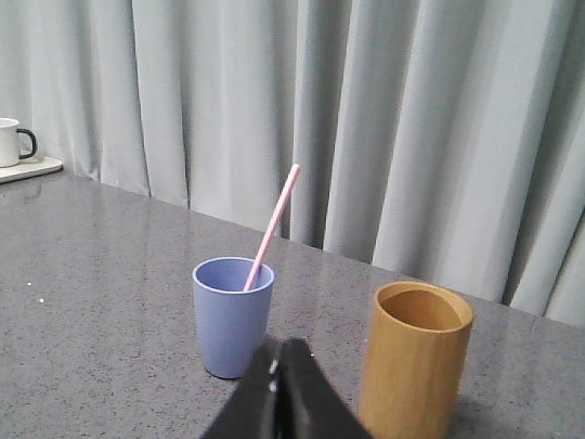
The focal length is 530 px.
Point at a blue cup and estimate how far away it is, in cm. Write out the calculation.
Location: (232, 313)
Endpoints: (234, 257), (234, 377)
Apparent size = 377 - 257 = 120 px
True size ~ 12.0 cm
Distance = focal length * true size / apparent size = 530 * 12.0 / 120 = 53.0 cm
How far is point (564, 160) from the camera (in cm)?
64.2
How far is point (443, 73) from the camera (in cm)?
69.9
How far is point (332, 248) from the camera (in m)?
0.859
